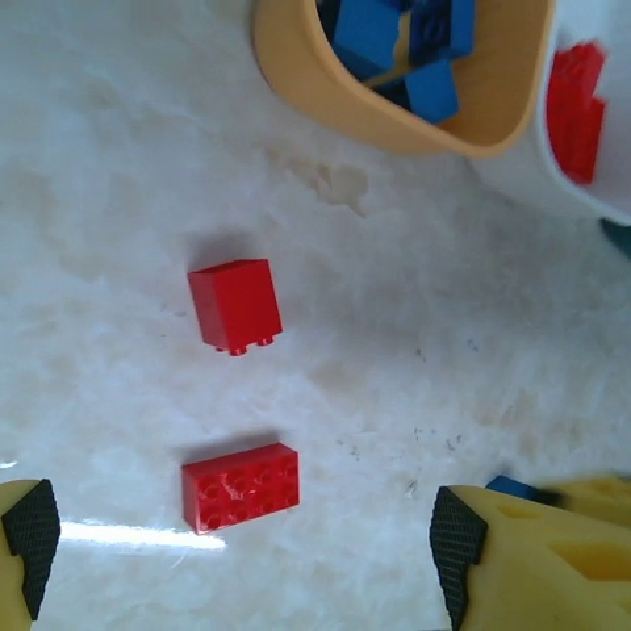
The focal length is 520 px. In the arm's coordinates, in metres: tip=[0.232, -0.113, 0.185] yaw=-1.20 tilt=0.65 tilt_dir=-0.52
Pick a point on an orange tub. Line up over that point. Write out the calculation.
Orange tub: pixel (355, 112)
Going straight down, the gripper lands at: (57, 371)
Gap right in the image ~ 0.132 m
Gap up in the image ~ 0.127 m
Image right, in the arm's axes = (cos(yaw), sin(yaw)) = (cos(-1.20), sin(-1.20)) = (0.362, -0.932)
Image up, in the arm's axes = (-sin(yaw), cos(yaw)) = (0.932, 0.362)
Move = gap right * image right + gap up * image up = 0.132 * (0.362, -0.932) + 0.127 * (0.932, 0.362) = (0.166, -0.077) m
Target = tip + move = (0.232, -0.113) + (0.166, -0.077) = (0.398, -0.190) m
Length of the move = sqrt(0.166**2 + (-0.077)**2) = 0.183 m
Lined up already (within 0.02 m)? 0.183 >= 0.02, so no
